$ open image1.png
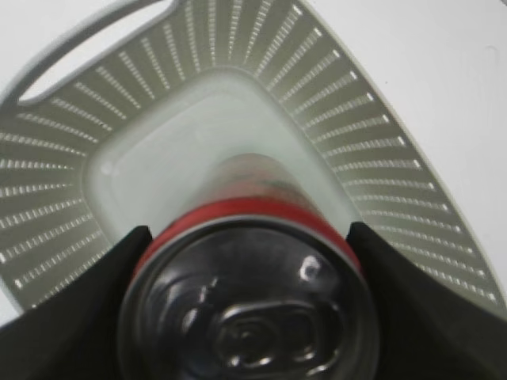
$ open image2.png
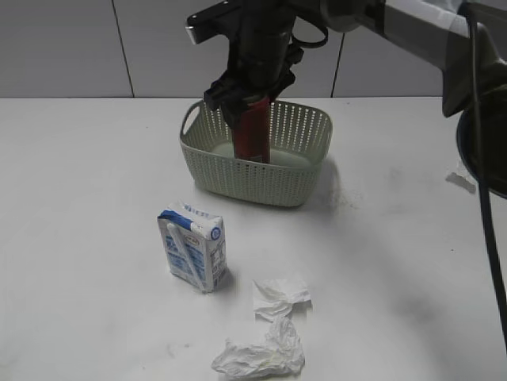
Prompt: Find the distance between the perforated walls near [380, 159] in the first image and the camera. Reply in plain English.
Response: It's 189mm away.

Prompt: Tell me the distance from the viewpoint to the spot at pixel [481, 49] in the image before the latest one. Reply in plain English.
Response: Around 254mm.

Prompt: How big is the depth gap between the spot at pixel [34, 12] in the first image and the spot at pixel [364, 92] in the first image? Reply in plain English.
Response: My estimate is 47mm.

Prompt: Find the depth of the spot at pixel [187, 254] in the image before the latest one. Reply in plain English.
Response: It's about 81mm away.

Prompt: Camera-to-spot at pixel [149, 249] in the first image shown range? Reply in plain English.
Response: Looks like 86mm.

